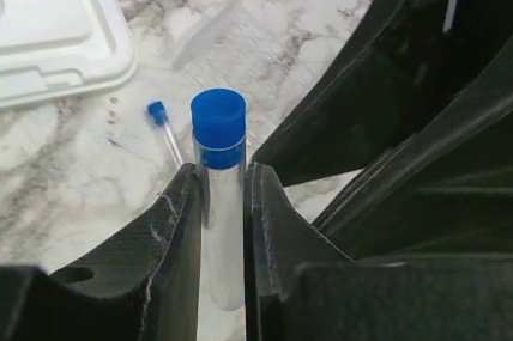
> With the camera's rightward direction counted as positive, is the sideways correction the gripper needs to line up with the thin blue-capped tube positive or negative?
negative
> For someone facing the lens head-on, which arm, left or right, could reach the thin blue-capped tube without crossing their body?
right
